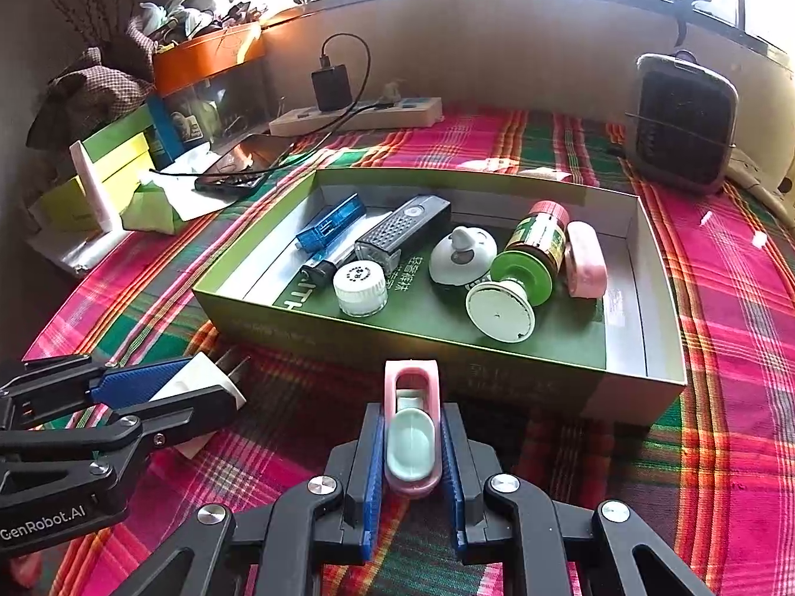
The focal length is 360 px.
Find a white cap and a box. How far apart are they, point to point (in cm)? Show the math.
White cap: at (358, 283), depth ≈ 18.6 cm
Box: at (637, 304), depth ≈ 17.9 cm
Gap across the image ≈ 15.8 cm
Depth gap = 18.6 − 17.9 = 0.7 cm
Straight-line distance = √(gap across the image² + depth gap²) = √(15.8² + 0.7²) = 15.8 cm
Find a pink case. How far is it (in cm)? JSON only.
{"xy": [585, 267], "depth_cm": 17.3}
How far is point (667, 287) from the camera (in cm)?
14.0
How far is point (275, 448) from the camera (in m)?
0.151
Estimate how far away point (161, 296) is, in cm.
24.4
